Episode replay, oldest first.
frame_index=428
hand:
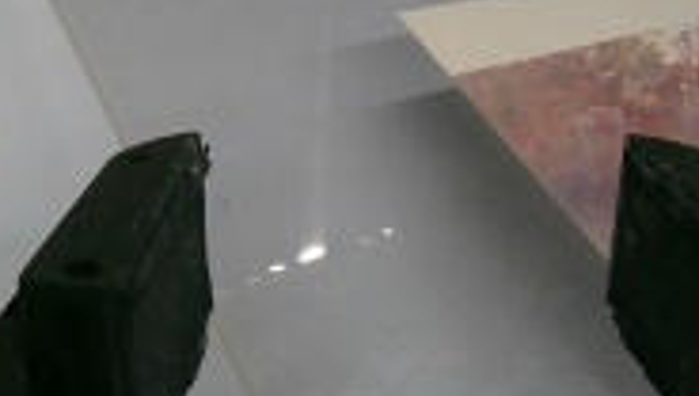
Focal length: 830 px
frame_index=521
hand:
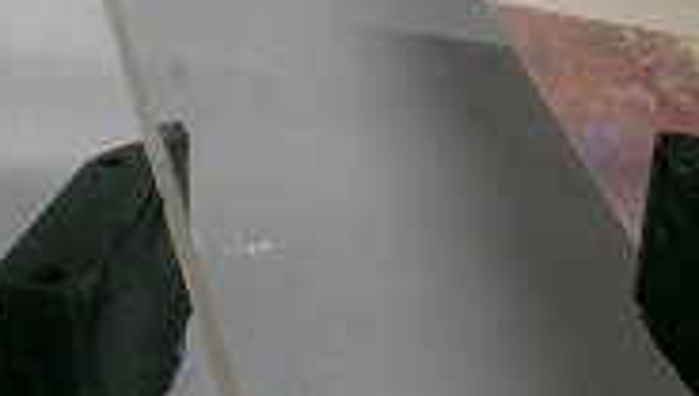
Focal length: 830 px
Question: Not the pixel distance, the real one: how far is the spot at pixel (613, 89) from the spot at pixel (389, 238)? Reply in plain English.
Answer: Straight line: 48mm.

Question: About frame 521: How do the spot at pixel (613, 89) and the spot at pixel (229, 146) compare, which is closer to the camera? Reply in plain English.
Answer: The spot at pixel (229, 146) sits closer.

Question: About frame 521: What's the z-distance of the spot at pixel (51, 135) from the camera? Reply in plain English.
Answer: About 121mm.

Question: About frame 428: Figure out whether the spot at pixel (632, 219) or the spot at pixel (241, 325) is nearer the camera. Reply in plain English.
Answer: It looks like the spot at pixel (632, 219) is nearer.

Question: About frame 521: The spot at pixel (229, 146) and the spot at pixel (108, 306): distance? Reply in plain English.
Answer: Looks like 51mm.

